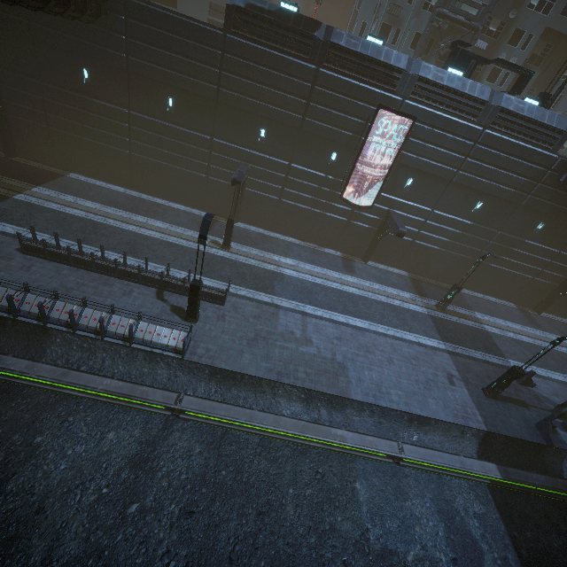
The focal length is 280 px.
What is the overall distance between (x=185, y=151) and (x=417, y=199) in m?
18.4

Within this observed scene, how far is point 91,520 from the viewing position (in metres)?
8.80

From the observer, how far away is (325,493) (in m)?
11.2

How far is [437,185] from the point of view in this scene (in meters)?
21.8

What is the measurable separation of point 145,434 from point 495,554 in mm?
14599

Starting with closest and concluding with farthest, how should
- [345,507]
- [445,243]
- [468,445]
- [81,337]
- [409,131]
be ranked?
[345,507] → [81,337] → [468,445] → [409,131] → [445,243]

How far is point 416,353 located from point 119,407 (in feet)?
53.3

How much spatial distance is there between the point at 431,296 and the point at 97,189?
2842 cm

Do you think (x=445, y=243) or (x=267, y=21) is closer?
(x=267, y=21)

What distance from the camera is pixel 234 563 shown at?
353 inches

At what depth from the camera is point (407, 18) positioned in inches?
1047

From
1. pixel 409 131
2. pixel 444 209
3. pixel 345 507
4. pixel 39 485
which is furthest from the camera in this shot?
pixel 444 209

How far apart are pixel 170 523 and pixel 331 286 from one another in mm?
15632

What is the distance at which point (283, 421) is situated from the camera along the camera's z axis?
40.2 feet

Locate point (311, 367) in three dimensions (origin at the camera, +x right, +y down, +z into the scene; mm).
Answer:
(1427, 4280, 14492)

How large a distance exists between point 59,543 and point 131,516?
1.84m

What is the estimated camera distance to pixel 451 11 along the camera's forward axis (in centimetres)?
2441

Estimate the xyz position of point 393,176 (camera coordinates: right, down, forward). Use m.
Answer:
(8.41, -8.14, 21.62)

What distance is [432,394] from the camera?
15.4 m

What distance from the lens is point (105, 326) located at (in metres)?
12.4

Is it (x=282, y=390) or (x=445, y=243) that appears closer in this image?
(x=282, y=390)

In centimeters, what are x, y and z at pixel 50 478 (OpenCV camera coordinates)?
(-763, 638, 927)

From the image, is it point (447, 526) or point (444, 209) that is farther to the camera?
point (444, 209)
